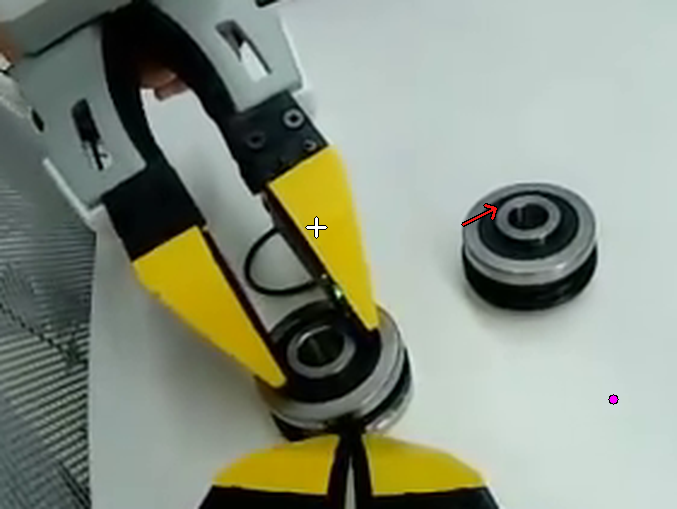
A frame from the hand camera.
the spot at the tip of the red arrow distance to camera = 161 mm.
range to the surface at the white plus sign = 136 mm.
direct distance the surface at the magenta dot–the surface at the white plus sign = 93 mm.
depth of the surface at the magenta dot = 118 mm.
